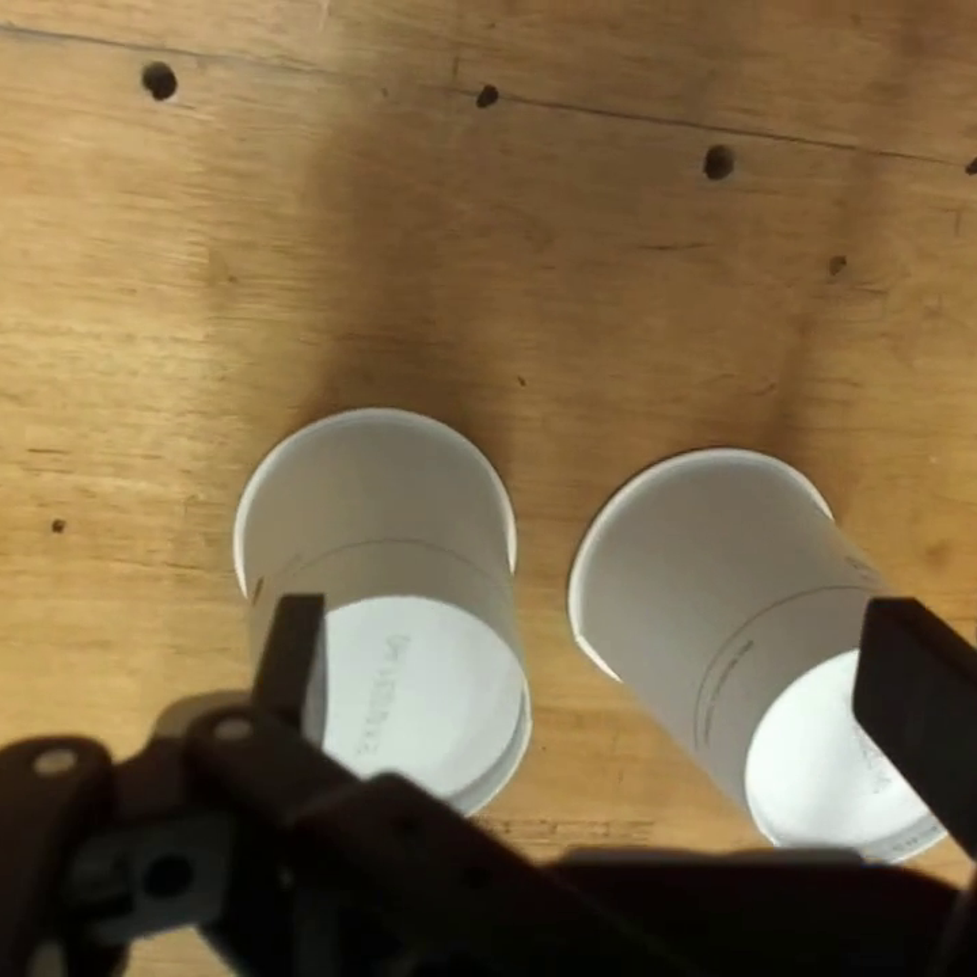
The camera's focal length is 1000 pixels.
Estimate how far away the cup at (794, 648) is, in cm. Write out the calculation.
Real size ≈ 6.6 cm
Opposite edges: (689, 753), (874, 570)
Apparent size = √((874 − 689)² + (753 − 570)²) = 260 px
Distance from the camera = focal length × real size ÷ apparent size = 1000 × 6.6 ÷ 260 = 25.4 cm
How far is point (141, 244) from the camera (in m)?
0.284
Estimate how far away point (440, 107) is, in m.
0.278
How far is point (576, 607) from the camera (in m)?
0.324
